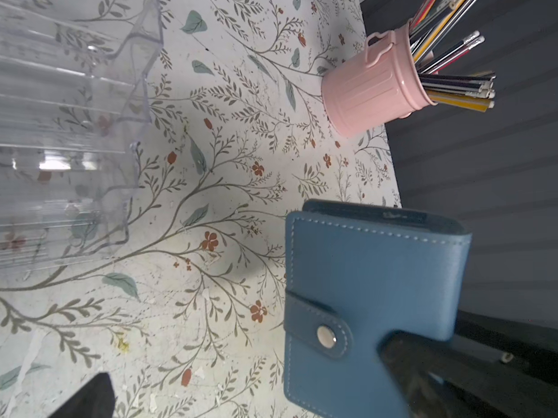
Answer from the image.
| lateral move to align with the pink pencil cup | Right by 5.6 inches. |
| lens-to-pink pencil cup distance | 14.2 inches. |
| fingers-to-pink pencil cup vertical offset, tool frame | Up by 1.9 inches. |
